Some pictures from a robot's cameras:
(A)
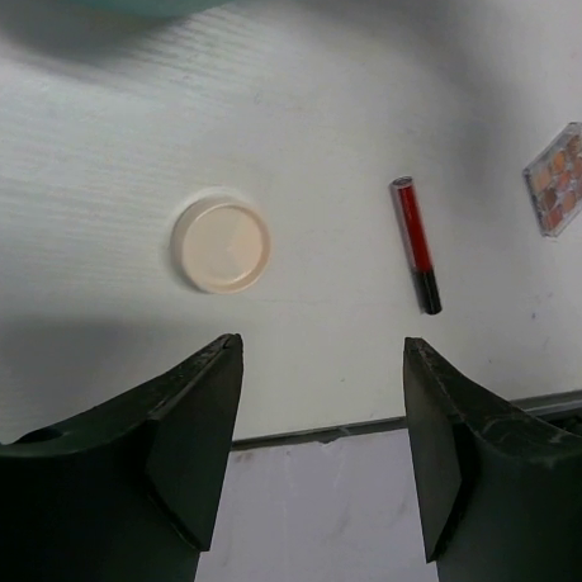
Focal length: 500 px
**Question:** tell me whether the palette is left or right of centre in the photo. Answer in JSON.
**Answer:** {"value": "right"}

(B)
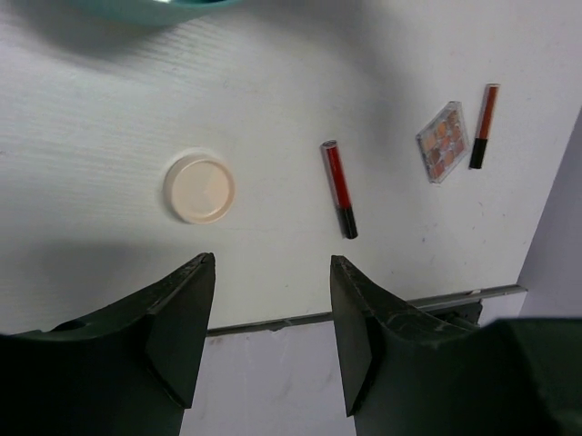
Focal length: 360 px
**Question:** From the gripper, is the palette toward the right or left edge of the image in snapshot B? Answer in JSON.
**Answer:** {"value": "right"}

